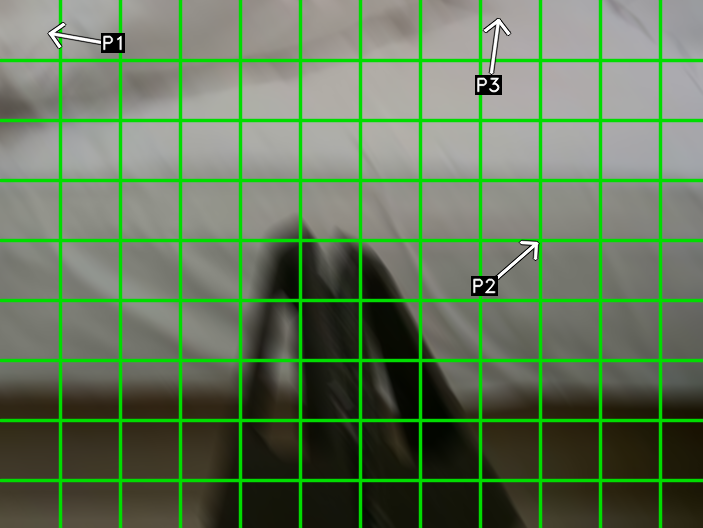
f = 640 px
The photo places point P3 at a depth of 80 centimetres.
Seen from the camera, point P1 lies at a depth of 51 centimetres.
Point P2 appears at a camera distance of 55 centimetres.
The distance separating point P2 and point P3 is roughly 37 centimetres.
